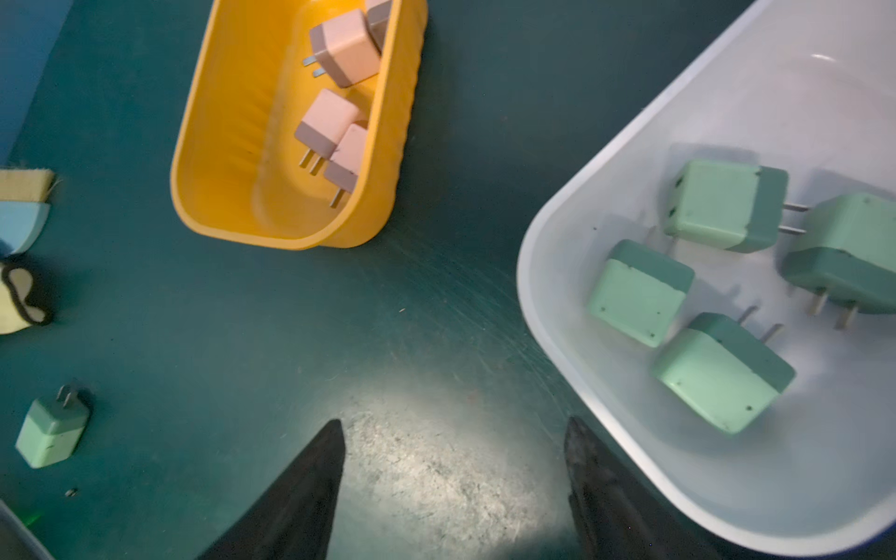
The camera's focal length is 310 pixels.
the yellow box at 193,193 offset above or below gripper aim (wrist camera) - 1.1 in up
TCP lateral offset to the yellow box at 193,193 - 7.9 in to the left
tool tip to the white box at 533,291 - 3.4 in
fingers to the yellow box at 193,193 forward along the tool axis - 6.8 in
